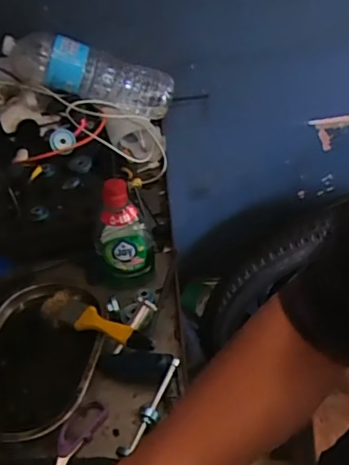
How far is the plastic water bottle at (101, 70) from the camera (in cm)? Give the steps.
Opposite edges: (7, 49), (172, 96)
Physical size: about 31.4 cm
Size in the image = sqrt((172 - 7)^2 + (96 - 49)^2) = 172 px
Focal length: about 530 px
Depth = focal length * physical size / size in the image = 530 * 31.4 / 172 = 96.8 cm
